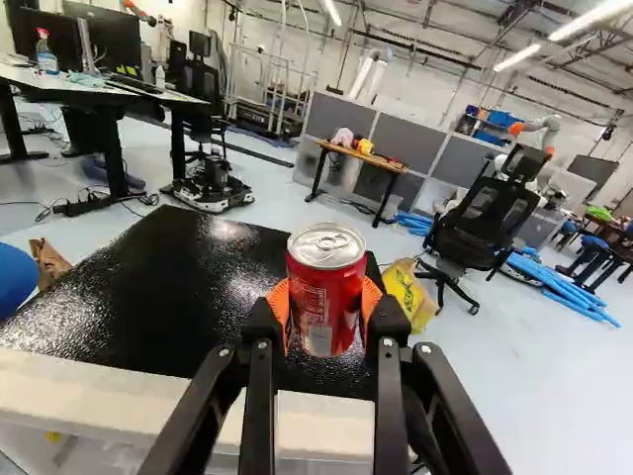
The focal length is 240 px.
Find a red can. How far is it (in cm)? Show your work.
Pixel: (321, 304)
Edge pixels: (290, 289), (361, 289)
Size in the image = 361 - 290 = 71 px
Actual size ≈ 4.0 cm
Depth = focal length × actual size / size in the image = 240 × 4.0 / 71 = 13.5 cm
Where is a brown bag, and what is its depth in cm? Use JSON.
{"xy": [57, 264], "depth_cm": 90.1}
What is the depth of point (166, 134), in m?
3.575
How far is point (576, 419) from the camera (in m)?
1.308
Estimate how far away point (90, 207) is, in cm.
163.0
